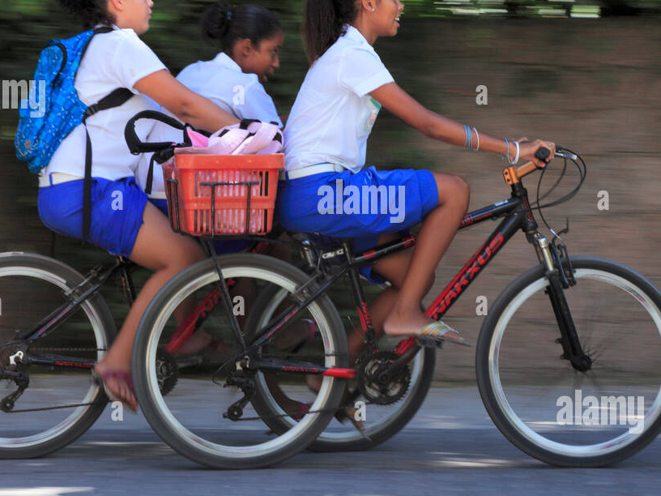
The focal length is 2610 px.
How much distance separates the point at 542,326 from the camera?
11038mm

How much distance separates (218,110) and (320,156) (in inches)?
17.9

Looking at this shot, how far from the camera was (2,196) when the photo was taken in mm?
15116

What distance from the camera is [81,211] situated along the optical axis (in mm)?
10614

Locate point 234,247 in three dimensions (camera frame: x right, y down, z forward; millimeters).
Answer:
(-413, -2, 11217)

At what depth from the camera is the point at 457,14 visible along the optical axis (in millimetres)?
15292

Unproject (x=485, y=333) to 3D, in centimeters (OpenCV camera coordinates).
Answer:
(63, 35, 1064)

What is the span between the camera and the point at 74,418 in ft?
36.8

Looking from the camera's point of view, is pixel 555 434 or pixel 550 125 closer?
pixel 555 434

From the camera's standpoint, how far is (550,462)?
1081cm

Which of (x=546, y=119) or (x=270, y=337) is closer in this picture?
(x=270, y=337)

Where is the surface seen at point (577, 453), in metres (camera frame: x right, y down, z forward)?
(1.03, 0.86, 10.85)

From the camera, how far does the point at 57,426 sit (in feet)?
36.7

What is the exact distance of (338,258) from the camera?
10.9 m

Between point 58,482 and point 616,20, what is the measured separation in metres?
6.42

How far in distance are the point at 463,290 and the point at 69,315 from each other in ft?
5.48

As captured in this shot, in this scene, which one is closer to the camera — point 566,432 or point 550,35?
point 566,432

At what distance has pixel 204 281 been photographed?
34.9ft

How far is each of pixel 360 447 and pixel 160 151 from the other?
1.84m

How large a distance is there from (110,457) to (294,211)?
55.6 inches

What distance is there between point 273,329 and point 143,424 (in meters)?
2.03
